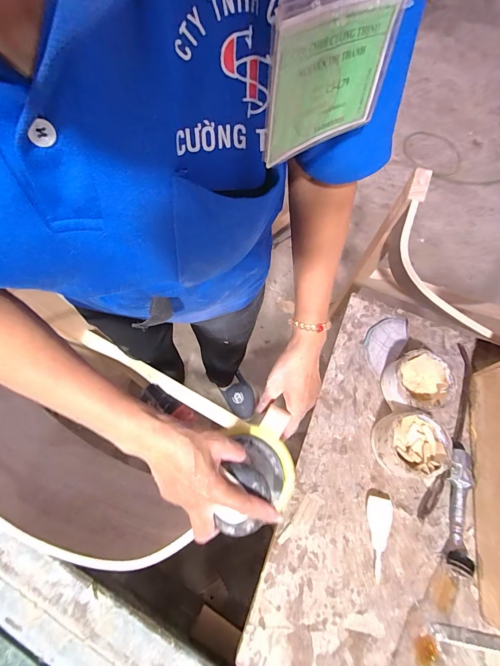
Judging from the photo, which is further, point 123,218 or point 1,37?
point 123,218

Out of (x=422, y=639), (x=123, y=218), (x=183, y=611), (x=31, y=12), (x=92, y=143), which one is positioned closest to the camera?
(x=31, y=12)

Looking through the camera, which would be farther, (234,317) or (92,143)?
(234,317)

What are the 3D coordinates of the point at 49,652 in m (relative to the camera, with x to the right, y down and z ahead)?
(-0.217, 0.347, 0.355)

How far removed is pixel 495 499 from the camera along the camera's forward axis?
0.42 metres

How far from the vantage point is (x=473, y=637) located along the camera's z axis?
392 millimetres

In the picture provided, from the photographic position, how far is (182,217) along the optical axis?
189mm

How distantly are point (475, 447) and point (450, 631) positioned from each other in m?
0.22

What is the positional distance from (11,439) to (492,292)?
1.58 metres

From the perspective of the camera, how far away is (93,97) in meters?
0.14

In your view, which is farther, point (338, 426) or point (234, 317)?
point (234, 317)

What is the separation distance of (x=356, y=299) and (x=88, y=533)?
512 millimetres

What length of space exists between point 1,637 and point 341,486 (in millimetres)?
426

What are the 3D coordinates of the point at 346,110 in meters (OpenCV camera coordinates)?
(0.058, -0.135, 0.199)

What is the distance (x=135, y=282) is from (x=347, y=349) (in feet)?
1.25

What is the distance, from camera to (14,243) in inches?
7.43

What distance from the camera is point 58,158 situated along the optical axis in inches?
6.26

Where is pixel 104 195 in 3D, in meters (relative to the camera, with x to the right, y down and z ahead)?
(-0.079, -0.074, 0.177)

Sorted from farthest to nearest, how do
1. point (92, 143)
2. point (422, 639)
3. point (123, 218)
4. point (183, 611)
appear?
point (183, 611)
point (422, 639)
point (123, 218)
point (92, 143)

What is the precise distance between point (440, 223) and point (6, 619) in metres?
1.77

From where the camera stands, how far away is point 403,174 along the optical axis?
1.61m

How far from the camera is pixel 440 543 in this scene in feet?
1.42

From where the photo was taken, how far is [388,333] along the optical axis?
1.772 ft
